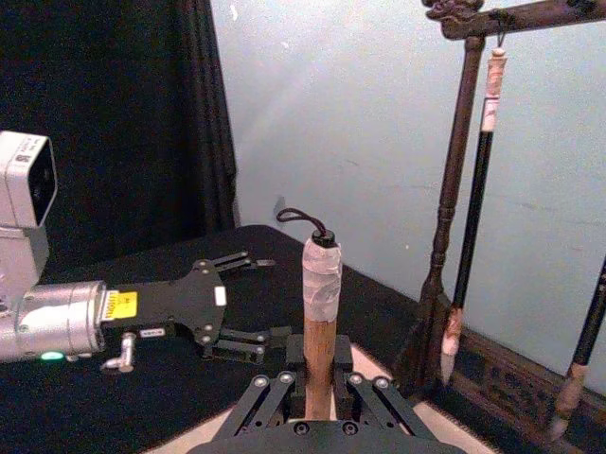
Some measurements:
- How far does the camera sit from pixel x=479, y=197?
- 25.8cm
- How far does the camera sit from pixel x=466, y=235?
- 26.9cm
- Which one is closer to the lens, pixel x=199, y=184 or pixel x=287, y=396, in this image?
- Pixel x=287, y=396
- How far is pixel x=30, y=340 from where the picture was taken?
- 26.7cm
